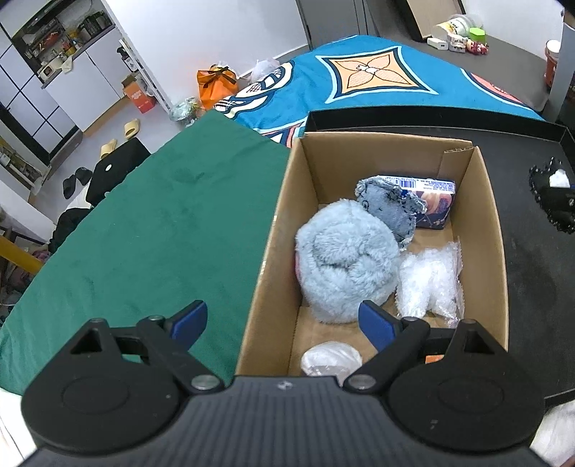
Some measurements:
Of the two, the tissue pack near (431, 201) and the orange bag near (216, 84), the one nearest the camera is the tissue pack.
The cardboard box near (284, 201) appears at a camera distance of 17cm.
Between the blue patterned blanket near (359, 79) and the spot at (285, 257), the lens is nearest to the spot at (285, 257).
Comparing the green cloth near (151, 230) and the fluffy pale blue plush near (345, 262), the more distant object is the green cloth.
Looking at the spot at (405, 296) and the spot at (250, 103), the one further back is the spot at (250, 103).
